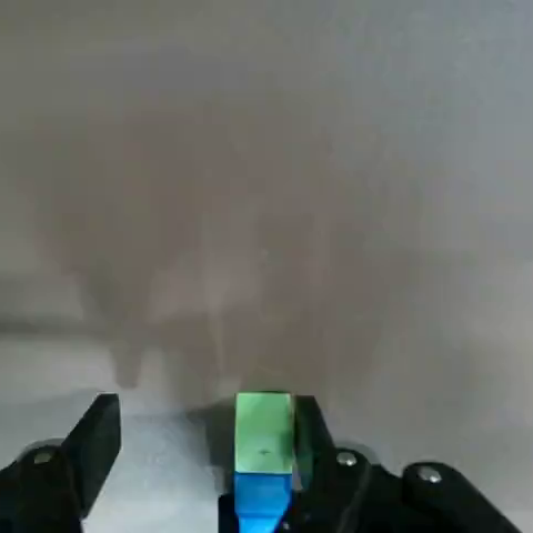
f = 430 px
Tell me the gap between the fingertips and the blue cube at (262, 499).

About 3.4cm.

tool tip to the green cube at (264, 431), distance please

2.1cm, roughly.

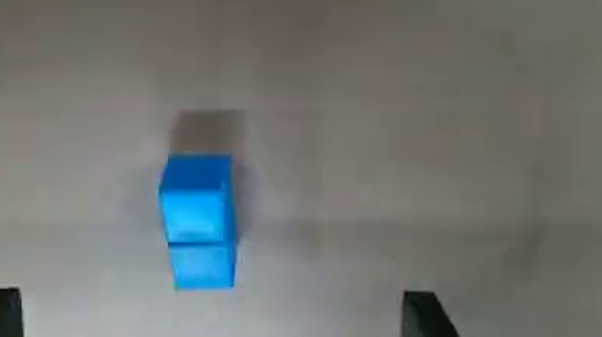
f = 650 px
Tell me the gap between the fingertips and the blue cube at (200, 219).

About 3.6cm.

